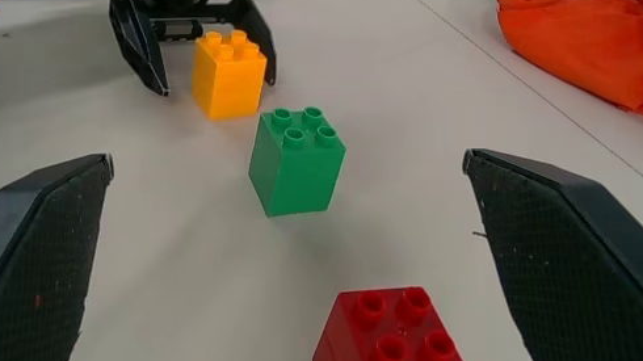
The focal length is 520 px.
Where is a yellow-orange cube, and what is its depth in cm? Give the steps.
Position in the image: (230, 64)
Edges: (226, 117), (232, 33)
Size in pixels = √((232 - 226)² + (117 - 33)²) = 84 px
Physical size ≈ 4.9 cm
Depth = focal length · physical size / size in pixels = 520 · 4.9 / 84 = 30.3 cm
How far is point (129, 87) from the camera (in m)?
0.319
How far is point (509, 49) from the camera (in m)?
0.496
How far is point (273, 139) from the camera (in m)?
0.236
